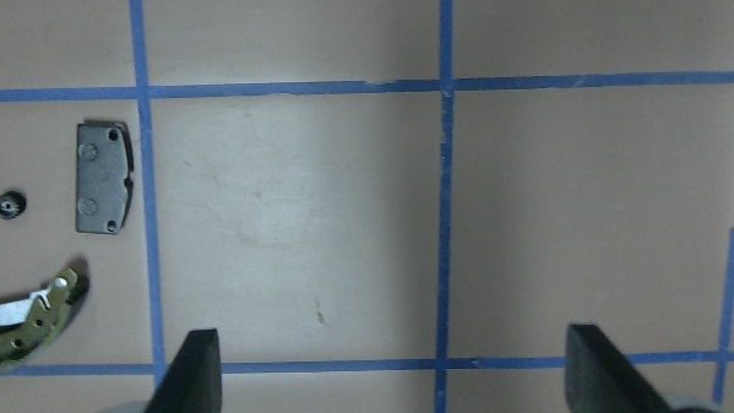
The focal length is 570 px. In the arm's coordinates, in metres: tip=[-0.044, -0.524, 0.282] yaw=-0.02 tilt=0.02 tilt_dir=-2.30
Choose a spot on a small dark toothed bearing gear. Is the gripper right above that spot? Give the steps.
Small dark toothed bearing gear: at (11, 205)
Going straight down, the gripper lands at: (367, 159)
Offset right in the picture ≈ -0.286 m
Offset up in the picture ≈ -0.032 m
Picture right, in the arm's axes = (cos(yaw), sin(yaw)) = (cos(-0.02), sin(-0.02)) = (1.000, -0.020)
Picture up, in the arm's axes = (-sin(yaw), cos(yaw)) = (0.020, 1.000)
Move = offset right × picture right + offset up × picture up = -0.286 × (1.000, -0.020) + (-0.032) × (0.020, 1.000) = (-0.287, -0.026) m
Target = tip + move = (-0.044, -0.524) + (-0.287, -0.026) = (-0.331, -0.550) m
Distance to move = √((-0.287)² + (-0.026)²) = 0.288 m
Lined up (within 0.02 m)? 0.288 ≥ 0.02, so no
